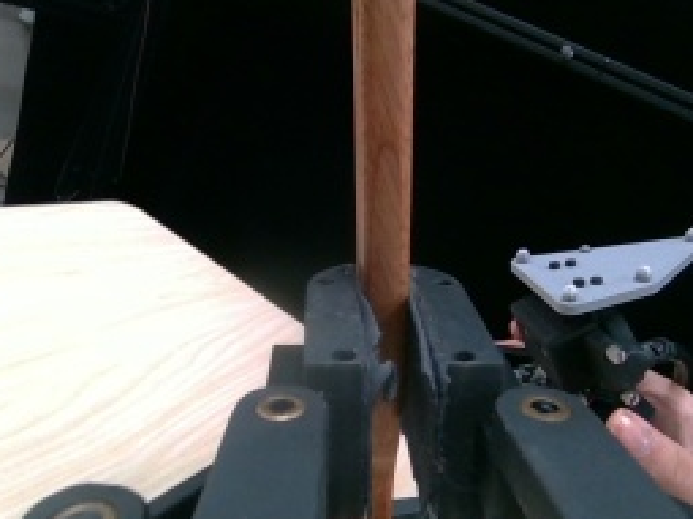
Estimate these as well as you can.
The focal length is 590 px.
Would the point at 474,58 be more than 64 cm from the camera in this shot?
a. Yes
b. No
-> a
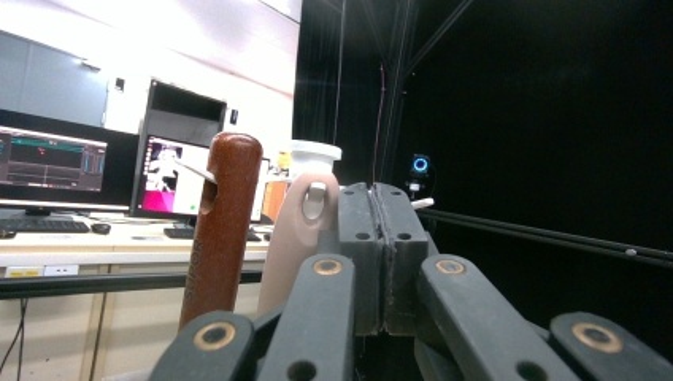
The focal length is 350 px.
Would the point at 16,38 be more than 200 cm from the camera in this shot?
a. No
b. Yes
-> b
